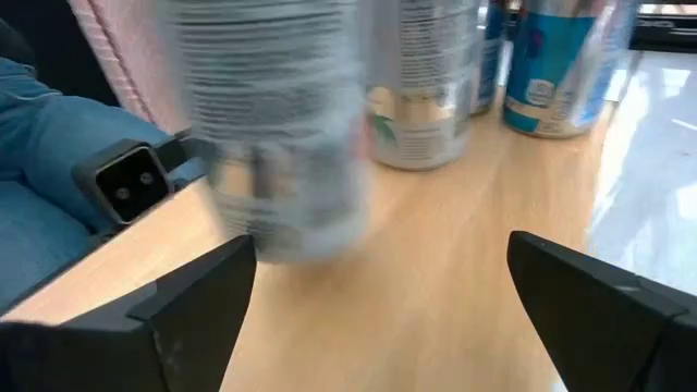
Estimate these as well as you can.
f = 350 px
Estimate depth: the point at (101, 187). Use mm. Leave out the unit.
220
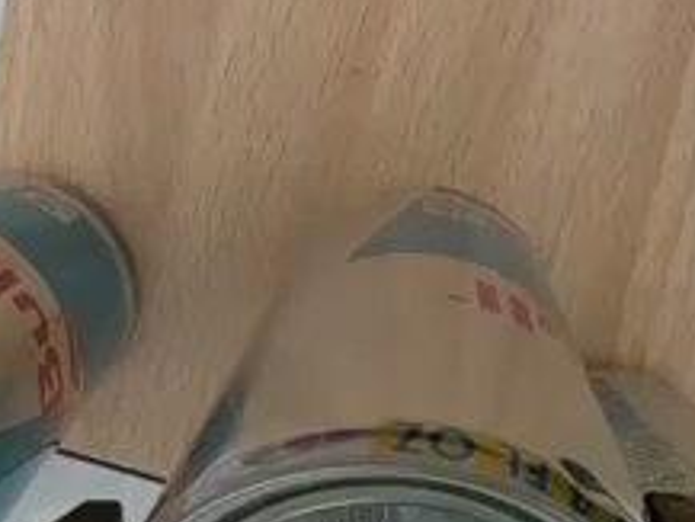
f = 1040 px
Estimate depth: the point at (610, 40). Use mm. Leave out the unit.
230
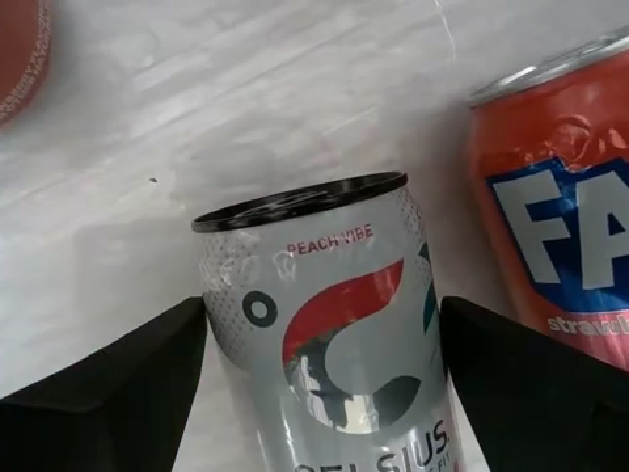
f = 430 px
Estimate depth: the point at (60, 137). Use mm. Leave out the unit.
119
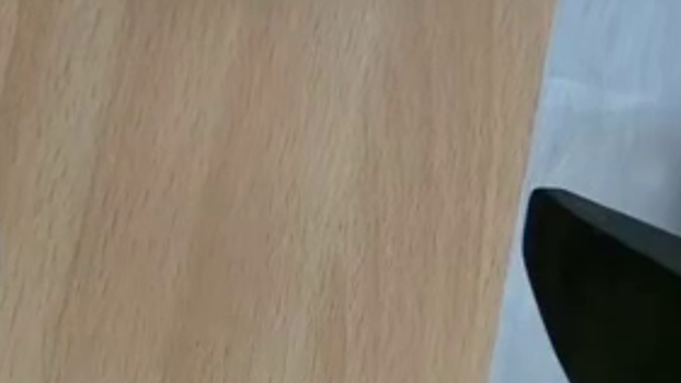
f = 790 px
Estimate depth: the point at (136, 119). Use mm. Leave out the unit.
191
